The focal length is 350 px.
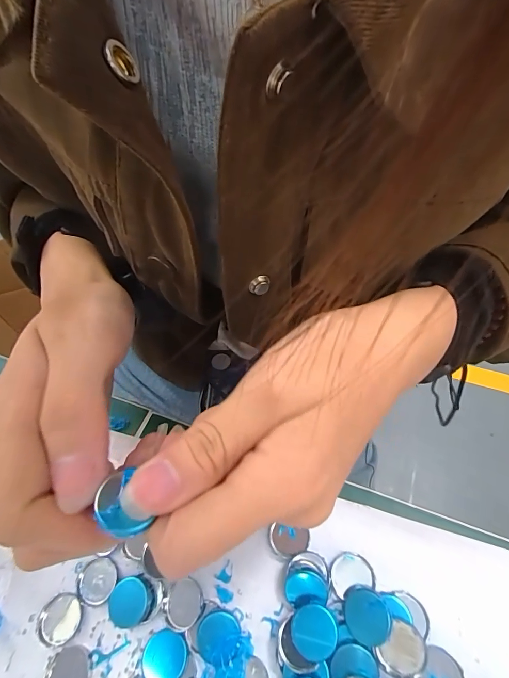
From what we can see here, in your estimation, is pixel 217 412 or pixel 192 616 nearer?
pixel 217 412

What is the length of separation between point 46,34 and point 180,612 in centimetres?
21.1

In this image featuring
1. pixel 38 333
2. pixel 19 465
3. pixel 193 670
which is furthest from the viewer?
pixel 193 670

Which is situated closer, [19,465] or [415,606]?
[19,465]

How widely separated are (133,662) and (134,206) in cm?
18.9

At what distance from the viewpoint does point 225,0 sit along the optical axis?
113 mm

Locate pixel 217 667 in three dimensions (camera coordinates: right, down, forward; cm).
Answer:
(-1.5, 13.5, 14.3)

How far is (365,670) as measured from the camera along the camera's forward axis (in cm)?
13.5

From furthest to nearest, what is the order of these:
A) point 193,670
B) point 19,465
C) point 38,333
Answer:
point 193,670
point 38,333
point 19,465

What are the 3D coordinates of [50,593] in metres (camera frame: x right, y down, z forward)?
(-0.095, 0.119, 0.162)

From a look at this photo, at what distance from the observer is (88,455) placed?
0.104 m

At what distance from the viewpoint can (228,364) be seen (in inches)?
11.86

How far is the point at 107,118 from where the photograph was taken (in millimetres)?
94

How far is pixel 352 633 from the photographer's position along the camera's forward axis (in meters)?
0.142

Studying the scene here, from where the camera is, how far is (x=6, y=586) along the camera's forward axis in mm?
164

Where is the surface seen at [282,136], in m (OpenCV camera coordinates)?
(0.009, -0.064, 0.110)

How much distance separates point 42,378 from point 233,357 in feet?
0.631

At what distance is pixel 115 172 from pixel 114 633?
0.634 ft

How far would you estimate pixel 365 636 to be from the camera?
0.139 m

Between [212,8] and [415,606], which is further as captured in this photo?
[415,606]

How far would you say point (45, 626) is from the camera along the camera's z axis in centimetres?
15.5

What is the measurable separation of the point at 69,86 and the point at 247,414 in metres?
0.099
